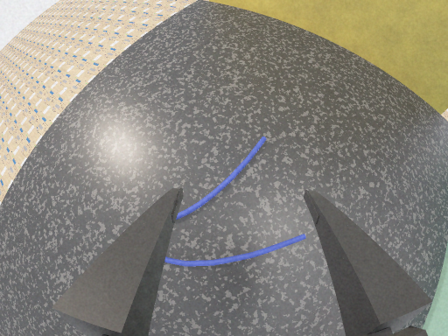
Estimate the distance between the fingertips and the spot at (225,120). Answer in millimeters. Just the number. 192
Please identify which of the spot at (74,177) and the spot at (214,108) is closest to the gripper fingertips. spot at (214,108)
